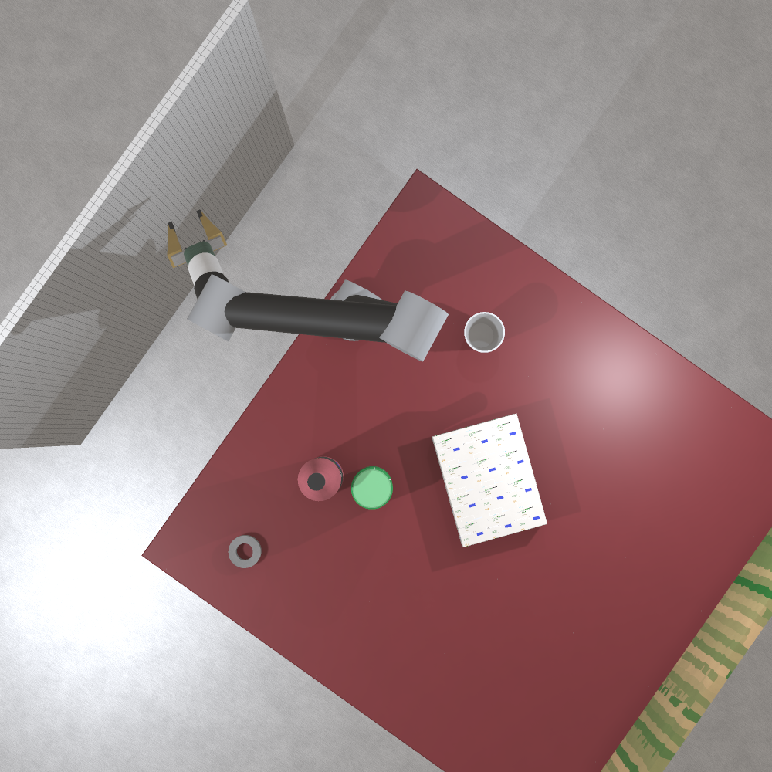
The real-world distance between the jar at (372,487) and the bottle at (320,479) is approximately 0.6 ft.
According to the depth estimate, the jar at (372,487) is 9.1 ft from the camera.
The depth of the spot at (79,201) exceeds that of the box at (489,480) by 3.3 ft.
